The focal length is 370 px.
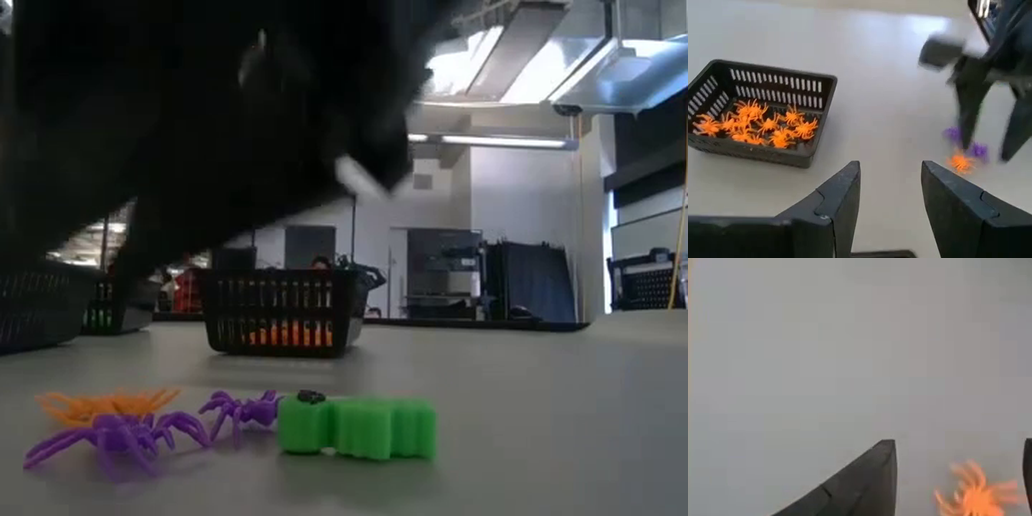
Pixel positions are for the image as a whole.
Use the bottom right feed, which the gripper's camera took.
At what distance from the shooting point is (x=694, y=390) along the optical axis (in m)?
0.18

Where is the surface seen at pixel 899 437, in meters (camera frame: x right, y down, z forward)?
(0.017, 0.021, 0.155)

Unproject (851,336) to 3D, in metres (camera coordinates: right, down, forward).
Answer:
(-0.003, -0.024, 0.181)

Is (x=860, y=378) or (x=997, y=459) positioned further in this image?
(x=860, y=378)

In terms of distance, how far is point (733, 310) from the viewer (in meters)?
0.20

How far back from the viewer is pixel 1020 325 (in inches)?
6.73

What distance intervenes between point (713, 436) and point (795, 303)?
0.07 metres

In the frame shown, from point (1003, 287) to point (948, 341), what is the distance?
4.4cm

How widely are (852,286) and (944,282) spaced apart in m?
0.05

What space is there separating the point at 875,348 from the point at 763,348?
0.05m

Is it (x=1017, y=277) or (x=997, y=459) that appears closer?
(x=997, y=459)

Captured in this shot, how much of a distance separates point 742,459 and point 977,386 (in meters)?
0.10

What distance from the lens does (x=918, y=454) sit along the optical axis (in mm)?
151

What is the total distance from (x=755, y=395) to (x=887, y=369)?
60mm

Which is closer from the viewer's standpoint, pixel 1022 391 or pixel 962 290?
pixel 1022 391

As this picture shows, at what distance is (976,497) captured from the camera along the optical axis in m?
0.14

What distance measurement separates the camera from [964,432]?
0.498ft

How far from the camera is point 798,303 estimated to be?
19.3 cm

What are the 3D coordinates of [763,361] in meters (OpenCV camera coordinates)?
(-0.043, -0.012, 0.181)

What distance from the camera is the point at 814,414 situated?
16.6 cm

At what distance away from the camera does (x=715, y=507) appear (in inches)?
6.10
